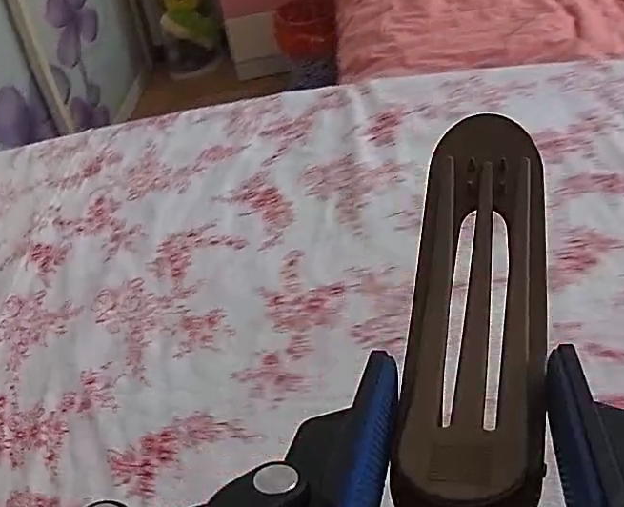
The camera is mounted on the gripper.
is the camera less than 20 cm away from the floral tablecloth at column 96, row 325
No.
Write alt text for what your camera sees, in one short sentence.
A gripper with blue-padded fingers and a brown slotted object between them, above a white cloth with a red floral pattern.
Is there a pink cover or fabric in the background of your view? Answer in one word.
Yes
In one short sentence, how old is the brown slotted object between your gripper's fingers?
I can't tell its age from a photo.
